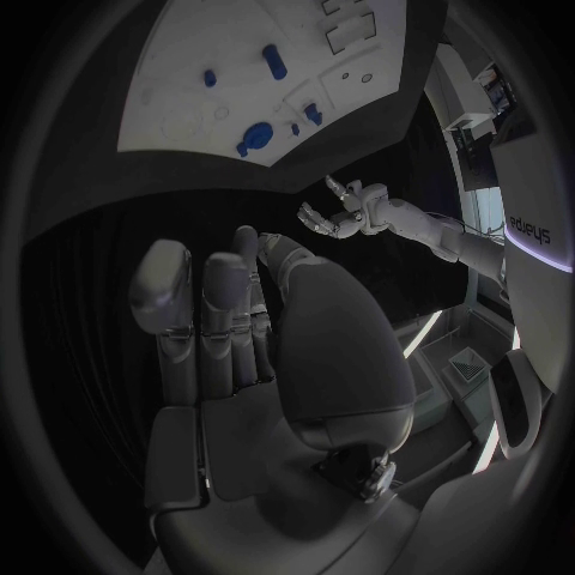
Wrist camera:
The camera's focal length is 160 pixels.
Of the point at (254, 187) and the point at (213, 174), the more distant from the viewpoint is the point at (254, 187).
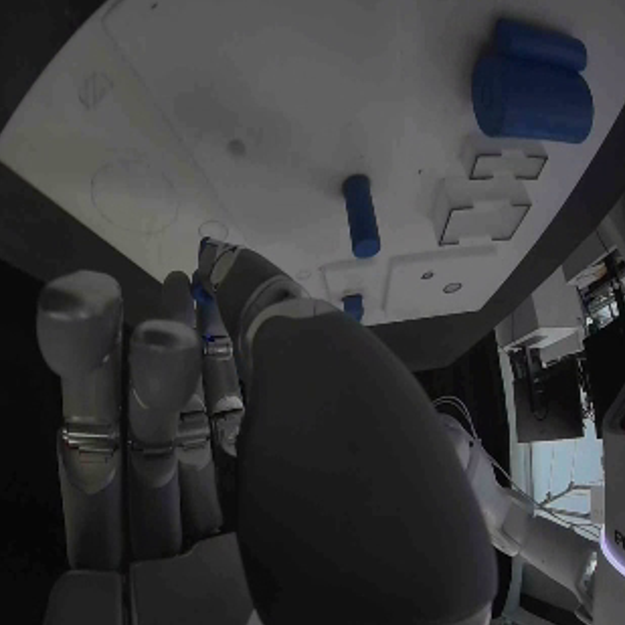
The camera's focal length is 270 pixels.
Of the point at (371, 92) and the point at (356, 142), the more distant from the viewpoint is the point at (356, 142).
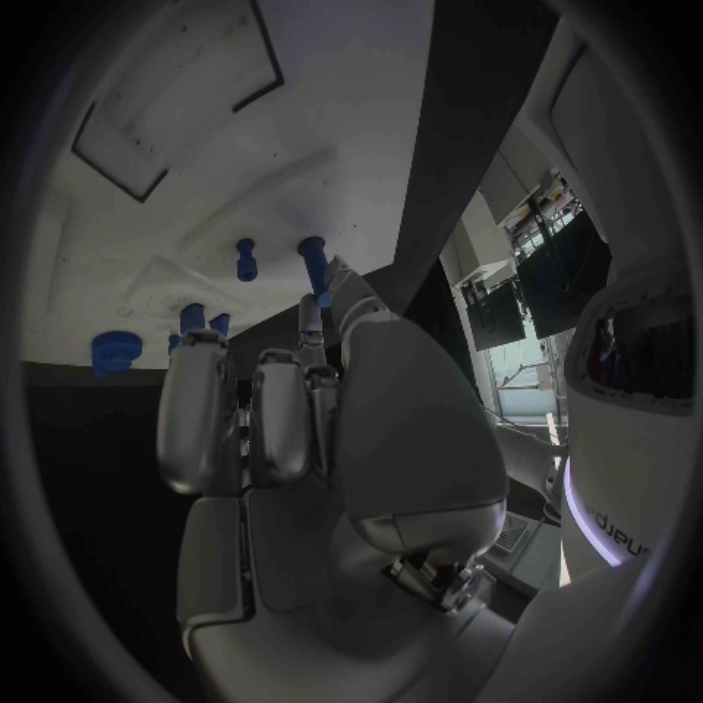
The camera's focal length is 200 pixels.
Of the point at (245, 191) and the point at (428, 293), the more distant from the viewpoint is the point at (428, 293).
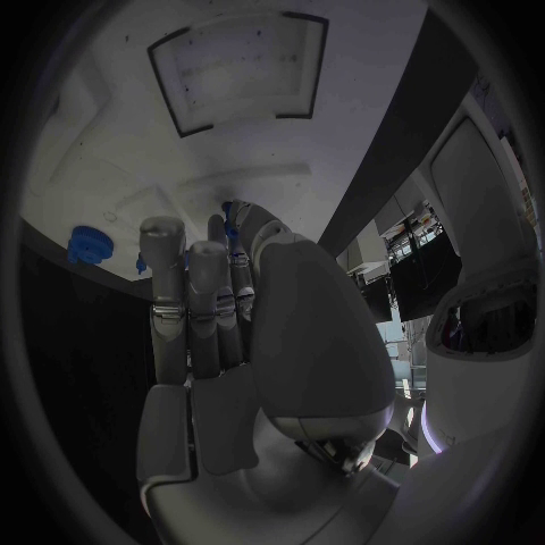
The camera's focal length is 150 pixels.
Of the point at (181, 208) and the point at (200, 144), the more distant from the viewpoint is the point at (181, 208).
